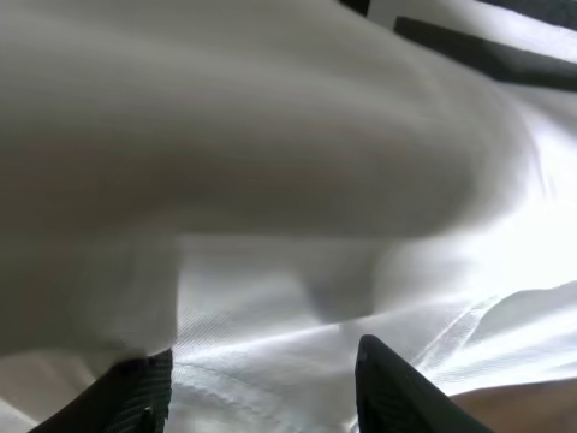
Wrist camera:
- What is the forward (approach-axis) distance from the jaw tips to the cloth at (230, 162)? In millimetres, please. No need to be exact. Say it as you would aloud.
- twelve millimetres
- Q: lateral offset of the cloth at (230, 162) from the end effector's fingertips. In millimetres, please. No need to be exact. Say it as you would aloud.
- left by five millimetres
